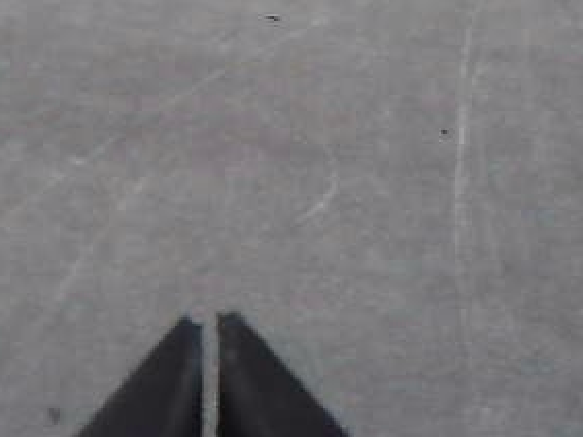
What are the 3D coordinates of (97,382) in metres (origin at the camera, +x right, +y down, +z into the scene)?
(-0.054, 0.045, 0.260)

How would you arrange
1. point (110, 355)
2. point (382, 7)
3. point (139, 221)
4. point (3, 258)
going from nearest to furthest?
point (110, 355) → point (3, 258) → point (139, 221) → point (382, 7)

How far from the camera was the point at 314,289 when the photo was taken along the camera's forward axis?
30.1 cm

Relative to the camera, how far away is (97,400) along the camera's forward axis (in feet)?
0.83

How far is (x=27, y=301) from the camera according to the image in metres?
0.28

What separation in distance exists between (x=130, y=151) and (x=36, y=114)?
0.04 meters

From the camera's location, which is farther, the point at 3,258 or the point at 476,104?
the point at 476,104

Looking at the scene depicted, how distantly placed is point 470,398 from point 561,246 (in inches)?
3.33

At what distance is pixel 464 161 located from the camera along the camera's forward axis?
1.210 feet

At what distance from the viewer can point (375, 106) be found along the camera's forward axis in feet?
1.29

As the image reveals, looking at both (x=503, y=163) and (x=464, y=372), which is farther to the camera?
(x=503, y=163)

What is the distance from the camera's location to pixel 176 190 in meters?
0.33

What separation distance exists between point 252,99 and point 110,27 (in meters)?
0.08

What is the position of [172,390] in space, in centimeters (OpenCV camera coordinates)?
(-1.3, 1.9, 10.3)

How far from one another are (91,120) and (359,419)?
16.1cm

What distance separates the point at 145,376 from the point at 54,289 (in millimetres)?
185

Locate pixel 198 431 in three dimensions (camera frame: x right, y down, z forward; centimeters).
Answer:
(-1.0, 2.4, 10.6)

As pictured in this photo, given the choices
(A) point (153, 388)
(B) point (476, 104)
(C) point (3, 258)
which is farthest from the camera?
(B) point (476, 104)

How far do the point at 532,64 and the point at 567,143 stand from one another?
65mm

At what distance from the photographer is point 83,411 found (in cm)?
25.1

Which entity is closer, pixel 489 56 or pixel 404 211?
pixel 404 211

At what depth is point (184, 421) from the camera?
9.7 cm

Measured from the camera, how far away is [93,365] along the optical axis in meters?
0.26
